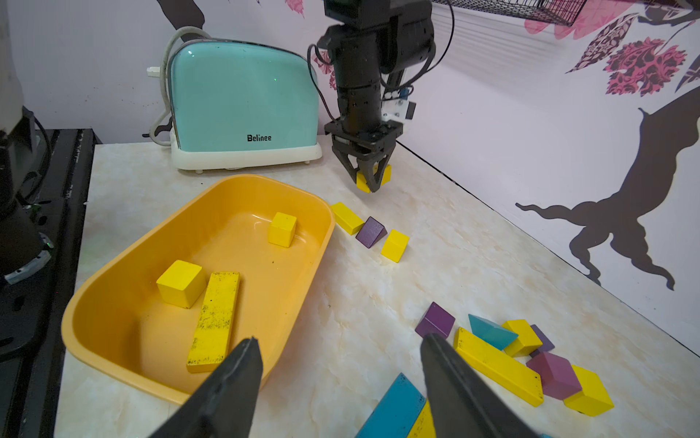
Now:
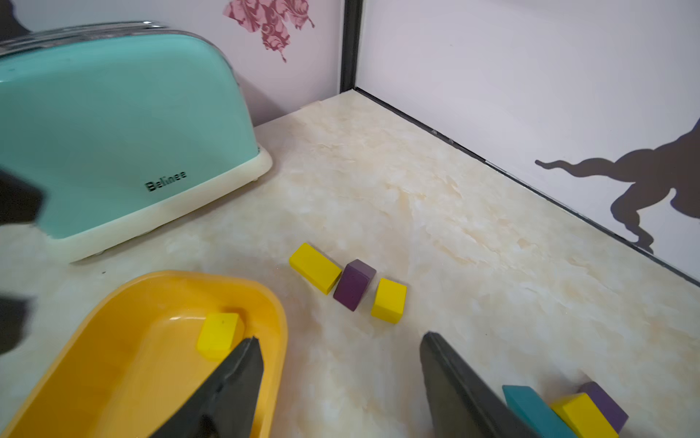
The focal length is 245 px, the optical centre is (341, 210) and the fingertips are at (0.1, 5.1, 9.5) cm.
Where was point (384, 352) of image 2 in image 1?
[387, 274]
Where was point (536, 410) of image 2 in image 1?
[489, 332]
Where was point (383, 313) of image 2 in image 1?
[390, 250]
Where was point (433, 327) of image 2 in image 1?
[423, 272]
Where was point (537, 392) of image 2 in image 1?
[493, 322]
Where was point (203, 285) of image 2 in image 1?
[281, 192]
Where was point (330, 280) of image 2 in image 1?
[355, 225]
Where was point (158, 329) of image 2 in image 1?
[238, 219]
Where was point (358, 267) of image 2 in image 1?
[375, 223]
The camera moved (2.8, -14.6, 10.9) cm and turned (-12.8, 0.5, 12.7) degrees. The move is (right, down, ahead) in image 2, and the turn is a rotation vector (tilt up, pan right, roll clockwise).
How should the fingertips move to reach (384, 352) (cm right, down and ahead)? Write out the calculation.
In image 1: (387, 274)
Lens distortion: small
Without the rotation = (387, 274) rotated by (12.8, -0.5, -12.7) degrees = (390, 207)
Parallax in y = 207 - 352 = -145 px
Pixels from centre = 207 - 210 = -3 px
Depth = (focal length × move down - pixels from centre × move ahead) / parallax = (245 × (-14.6) - (-3) × 10.9) / (-145) = (-3577 - (-32.7)) / (-145) = -3544.3 / (-145) = 24.4 cm
Right of the camera ≈ 4.4 cm
Down from the camera ≈ 13.1 cm
From the fingertips = (right, down, depth) - fingertips = (4.4, 13.1, 24.4) - (0.1, 5.1, 9.5) = (4.3, 8.0, 14.9) cm
Between the fingers? no
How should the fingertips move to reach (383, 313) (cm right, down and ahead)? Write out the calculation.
In image 1: (390, 250)
Lens distortion: small
Without the rotation = (390, 250) rotated by (12.8, -0.5, -12.7) degrees = (389, 184)
Parallax in y = 184 - 313 = -129 px
Pixels from centre = 184 - 210 = -26 px
Depth = (focal length × move down - pixels from centre × move ahead) / parallax = (245 × (-14.6) - (-26) × 10.9) / (-129) = (-3577 - (-283.4)) / (-129) = -3293.6 / (-129) = 25.5 cm
Right of the camera ≈ 4.4 cm
Down from the camera ≈ 10.0 cm
From the fingertips = (right, down, depth) - fingertips = (4.4, 10.0, 25.5) - (0.1, 5.1, 9.5) = (4.3, 4.9, 16.0) cm
Between the fingers? no
